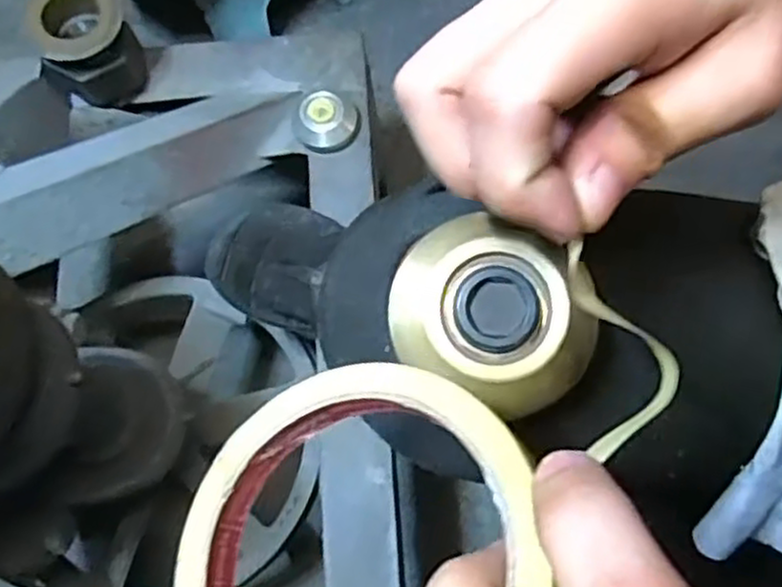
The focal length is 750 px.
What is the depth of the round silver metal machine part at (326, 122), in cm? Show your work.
Endpoints: (293, 122), (361, 122)
True span ≈ 6.6 cm
Apparent span = 361 - 293 = 68 px
Distance from the camera = focal length * true span / apparent span = 750 * 6.6 / 68 = 72.8 cm
